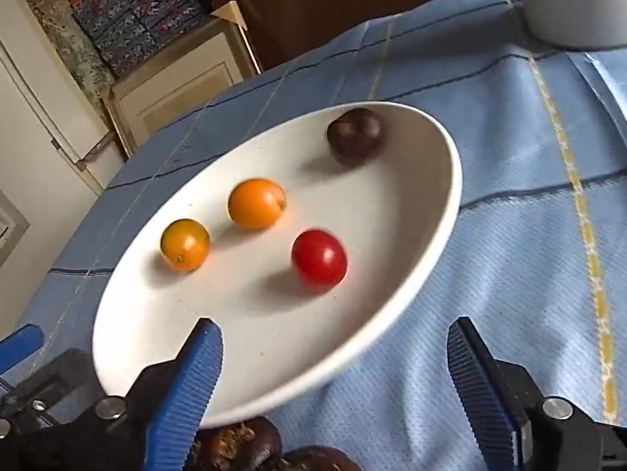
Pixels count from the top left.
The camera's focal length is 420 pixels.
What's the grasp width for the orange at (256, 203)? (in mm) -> around 40 mm
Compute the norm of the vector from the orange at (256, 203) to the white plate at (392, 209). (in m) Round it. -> around 0.09 m
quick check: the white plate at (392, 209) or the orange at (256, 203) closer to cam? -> the white plate
